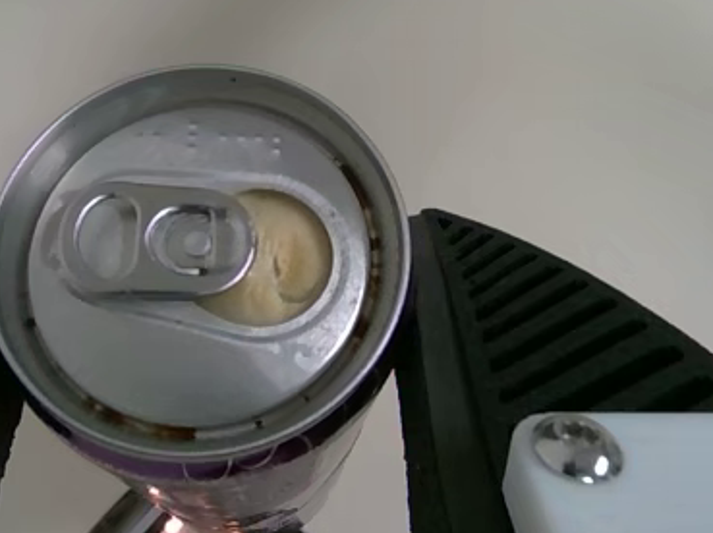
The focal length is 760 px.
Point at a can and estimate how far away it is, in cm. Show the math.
Position in the image: (153, 228)
Edges: (103, 465), (294, 84)
Span in the image = sqrt((294 - 103)^2 + (465 - 84)^2) = 426 px
Actual span ≈ 6.0 cm
Distance = focal length * actual span / span in the image = 760 * 6.0 / 426 = 10.7 cm
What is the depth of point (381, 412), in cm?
27.3
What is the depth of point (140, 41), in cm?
36.5
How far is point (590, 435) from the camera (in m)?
0.070
